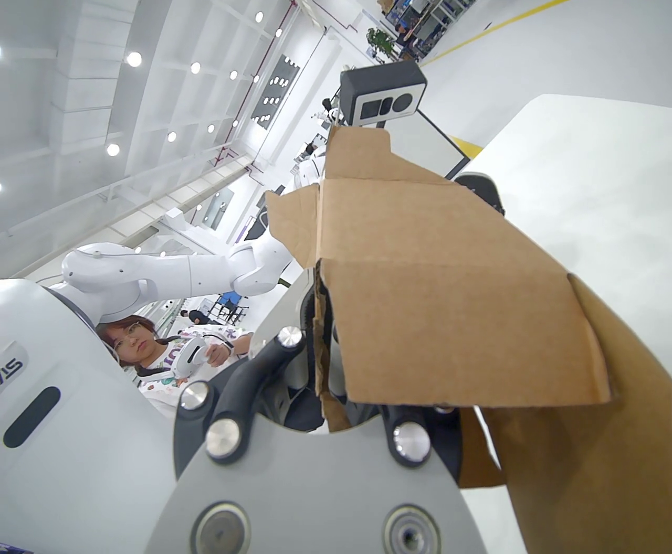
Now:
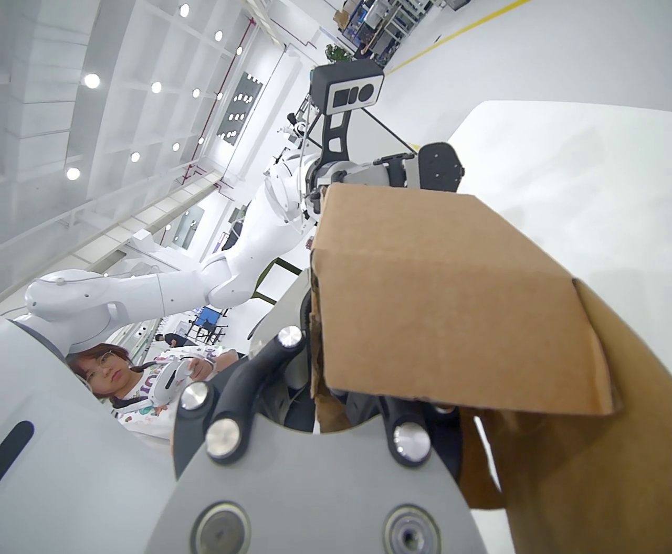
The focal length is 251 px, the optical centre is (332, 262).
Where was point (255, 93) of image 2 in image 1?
[292, 77]
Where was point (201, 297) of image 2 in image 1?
[227, 283]
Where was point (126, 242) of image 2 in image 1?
[159, 219]
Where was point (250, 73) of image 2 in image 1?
[288, 56]
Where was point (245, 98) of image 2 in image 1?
[282, 82]
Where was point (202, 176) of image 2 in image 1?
[234, 158]
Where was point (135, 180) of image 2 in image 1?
[171, 159]
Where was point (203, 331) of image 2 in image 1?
[225, 310]
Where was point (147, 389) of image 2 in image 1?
[170, 361]
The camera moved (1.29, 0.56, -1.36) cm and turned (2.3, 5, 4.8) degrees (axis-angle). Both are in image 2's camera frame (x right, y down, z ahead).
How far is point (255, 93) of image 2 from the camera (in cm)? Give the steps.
Match in image 1: (292, 77)
Lens distortion: small
Corrected for the turn = (292, 77) rotated by (-2.3, -5, -4.8) degrees = (256, 93)
Shift in x = 256 - 255 = 1 px, too small to triangulate
Depth by eye: about 556.4 cm
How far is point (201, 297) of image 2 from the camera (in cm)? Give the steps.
Match in image 1: (227, 283)
Lens distortion: small
Corrected for the turn = (227, 283) rotated by (-2.3, -5, -4.8) degrees = (202, 304)
Shift in y = 304 - 297 = 7 px, too small to triangulate
Depth by eye: about 49.7 cm
